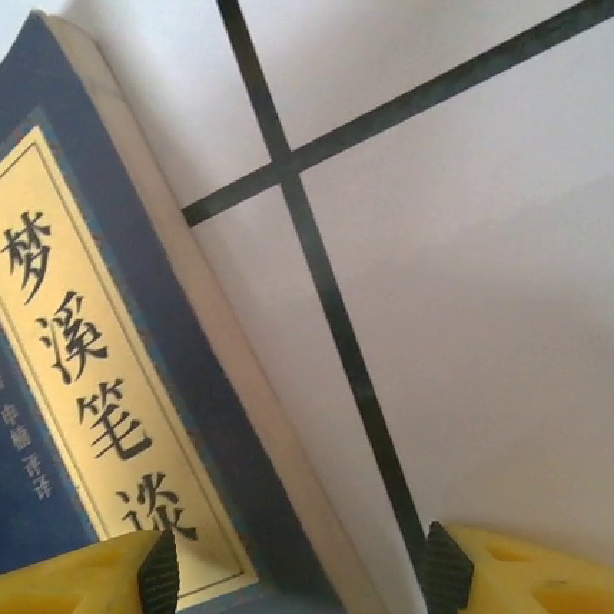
Prompt: How far apart are the jaw tips and the book at (5,401) in millimeters? Reply in plain English.
Response: Around 70 mm, I'd say.

